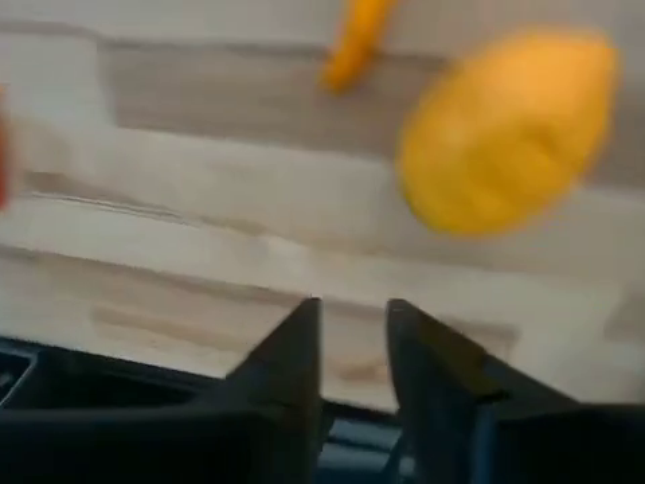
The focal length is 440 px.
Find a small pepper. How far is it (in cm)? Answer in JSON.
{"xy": [355, 45], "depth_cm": 15.7}
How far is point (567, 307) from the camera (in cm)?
21.7
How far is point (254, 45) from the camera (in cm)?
17.2
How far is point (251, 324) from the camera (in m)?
0.271
